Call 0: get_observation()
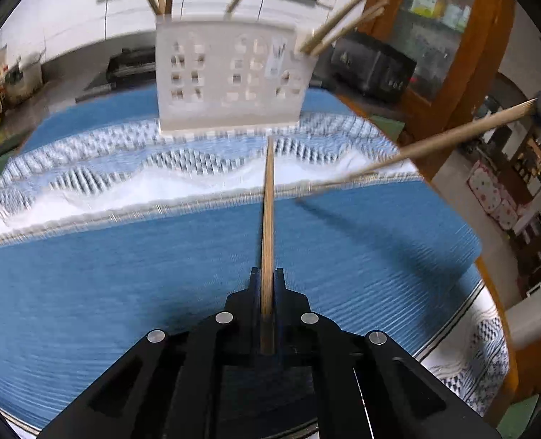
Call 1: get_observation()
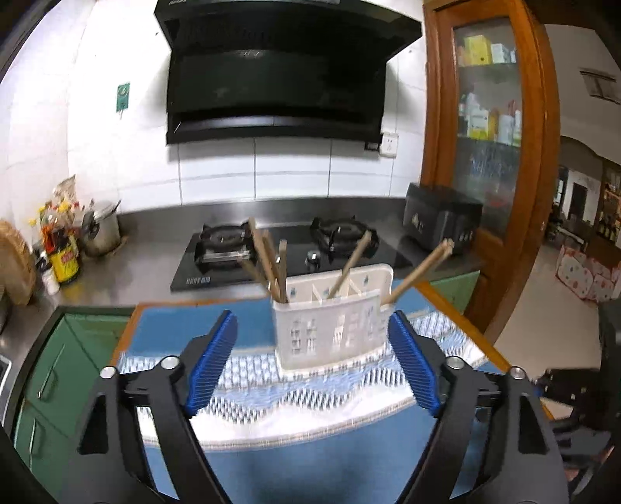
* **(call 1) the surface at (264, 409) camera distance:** 11 inches
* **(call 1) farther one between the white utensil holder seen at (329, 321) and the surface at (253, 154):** The surface at (253, 154)
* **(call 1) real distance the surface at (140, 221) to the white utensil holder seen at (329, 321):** 39 inches
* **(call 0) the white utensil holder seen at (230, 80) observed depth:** 8 inches
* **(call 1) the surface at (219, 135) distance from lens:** 31 inches
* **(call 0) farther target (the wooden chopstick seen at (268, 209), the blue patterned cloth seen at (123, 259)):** The wooden chopstick
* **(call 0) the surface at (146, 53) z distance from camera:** 18 inches
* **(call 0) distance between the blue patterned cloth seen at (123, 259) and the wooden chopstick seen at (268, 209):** 5 inches
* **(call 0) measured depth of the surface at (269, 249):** 6 inches
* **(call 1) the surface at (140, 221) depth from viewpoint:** 34 inches
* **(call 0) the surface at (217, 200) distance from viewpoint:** 7 inches
